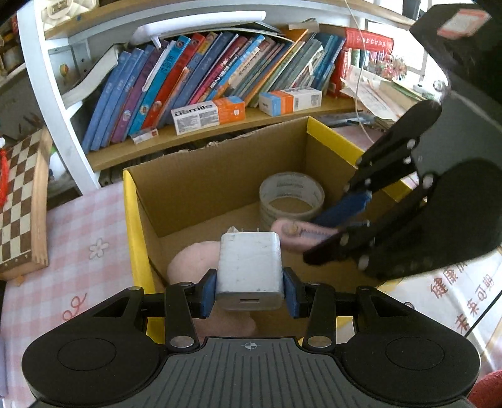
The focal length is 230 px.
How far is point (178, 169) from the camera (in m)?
0.25
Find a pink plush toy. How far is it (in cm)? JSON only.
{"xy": [191, 264], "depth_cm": 19.3}
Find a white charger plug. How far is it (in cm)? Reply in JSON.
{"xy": [249, 270], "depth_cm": 13.5}
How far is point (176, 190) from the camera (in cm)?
26.2
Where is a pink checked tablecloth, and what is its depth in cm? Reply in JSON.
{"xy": [78, 245], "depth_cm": 29.7}
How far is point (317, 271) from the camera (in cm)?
25.4
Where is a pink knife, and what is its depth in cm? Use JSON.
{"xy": [301, 235], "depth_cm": 17.9}
